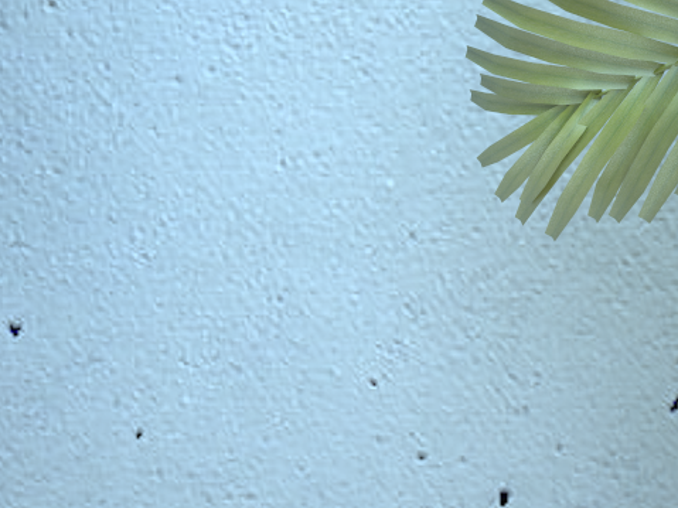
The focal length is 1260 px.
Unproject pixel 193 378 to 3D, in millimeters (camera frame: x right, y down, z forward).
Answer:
(-113, 96, 995)

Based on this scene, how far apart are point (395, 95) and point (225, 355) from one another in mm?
243

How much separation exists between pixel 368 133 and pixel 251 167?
0.31ft

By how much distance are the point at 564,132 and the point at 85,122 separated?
0.47 m

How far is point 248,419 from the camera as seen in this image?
100 centimetres

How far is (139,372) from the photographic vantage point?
1.00 metres

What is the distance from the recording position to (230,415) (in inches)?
39.2

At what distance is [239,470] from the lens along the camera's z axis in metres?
1.00

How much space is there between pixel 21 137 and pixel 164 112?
0.11m

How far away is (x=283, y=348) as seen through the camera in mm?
990

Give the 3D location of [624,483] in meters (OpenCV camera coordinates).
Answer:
(0.22, 0.18, 0.99)

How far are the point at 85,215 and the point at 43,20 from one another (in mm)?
156

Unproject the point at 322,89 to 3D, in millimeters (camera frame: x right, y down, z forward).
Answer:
(-13, -128, 973)

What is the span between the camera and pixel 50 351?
100 cm

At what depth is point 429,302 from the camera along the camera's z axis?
98cm

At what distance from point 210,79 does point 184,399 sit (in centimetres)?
25

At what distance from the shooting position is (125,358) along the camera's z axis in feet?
3.26

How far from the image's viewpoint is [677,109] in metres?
0.59
